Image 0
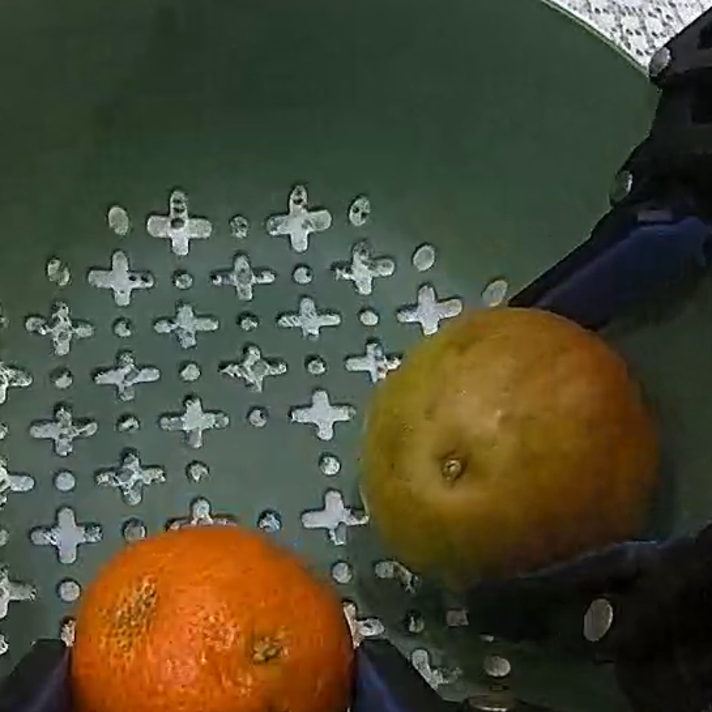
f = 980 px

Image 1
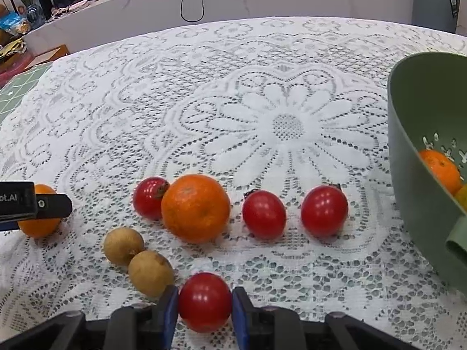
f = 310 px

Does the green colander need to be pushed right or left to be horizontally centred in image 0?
right
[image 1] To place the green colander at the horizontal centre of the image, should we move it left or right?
left
